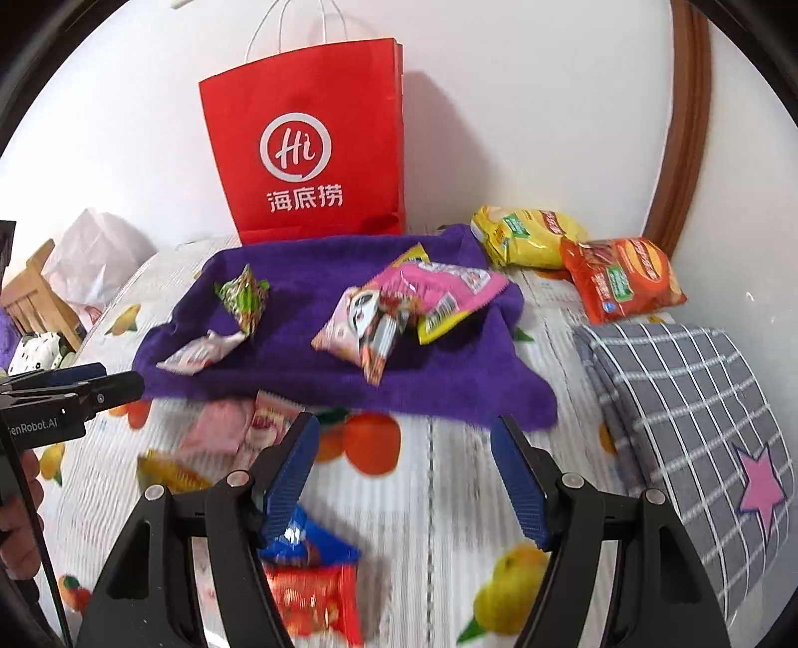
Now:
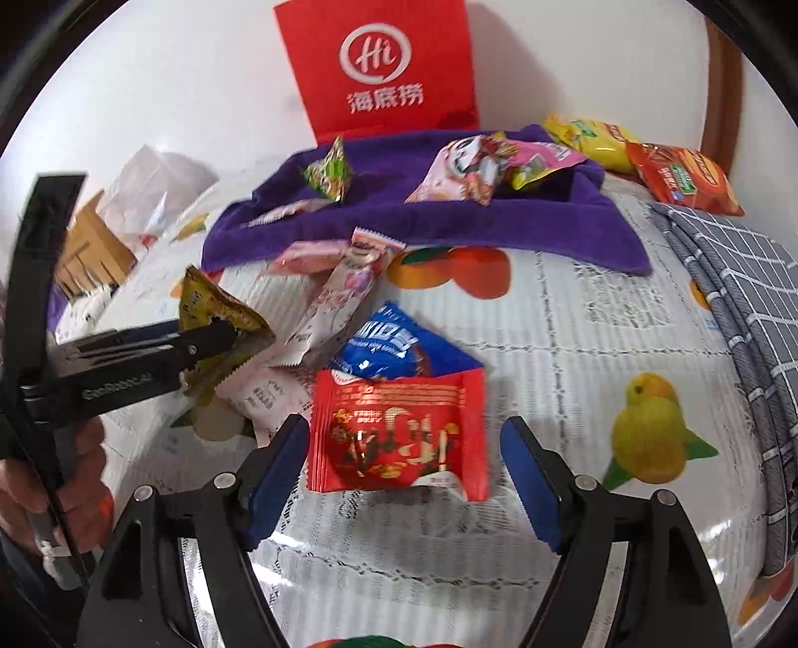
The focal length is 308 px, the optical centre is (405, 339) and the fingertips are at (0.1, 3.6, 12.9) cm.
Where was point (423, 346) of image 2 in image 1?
[310, 540]
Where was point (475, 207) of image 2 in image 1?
[367, 386]
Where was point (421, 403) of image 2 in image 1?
[308, 590]
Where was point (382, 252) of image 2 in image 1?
[280, 429]
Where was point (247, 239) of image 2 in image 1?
[165, 381]
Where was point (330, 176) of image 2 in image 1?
[240, 308]
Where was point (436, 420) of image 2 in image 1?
[320, 602]
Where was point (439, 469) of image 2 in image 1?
[326, 628]
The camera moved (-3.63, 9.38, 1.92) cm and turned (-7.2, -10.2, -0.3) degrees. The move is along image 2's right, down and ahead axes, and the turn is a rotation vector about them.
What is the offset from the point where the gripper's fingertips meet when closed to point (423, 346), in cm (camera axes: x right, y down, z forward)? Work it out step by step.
Same point in image 1: (310, 540)
Lens distortion: too large to triangulate
Depth by eye ≈ 14.7 cm
Right of the camera = (x − centre x) × depth ÷ focal length = (423 − 405) × 14.7 ÷ 308 = 0.9 cm
Down from the camera = (y − centre y) × depth ÷ focal length = (346 − 339) × 14.7 ÷ 308 = 0.3 cm
From the fingertips = (right, down, depth) − fingertips = (0.9, 0.3, 14.7) − (0.1, 3.6, 12.9) = (0.8, -3.3, 1.8) cm
Between the fingers? no
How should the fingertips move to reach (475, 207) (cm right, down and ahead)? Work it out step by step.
Same point in image 1: (367, 386)
Lens distortion: too large to triangulate
Depth by eye ≈ 19.2 cm
Right of the camera ≈ 4.8 cm
Down from the camera ≈ -9.0 cm
From the fingertips = (right, down, depth) − fingertips = (4.8, -9.0, 19.2) − (0.1, 3.6, 12.9) = (4.7, -12.6, 6.3) cm
Between the fingers? no
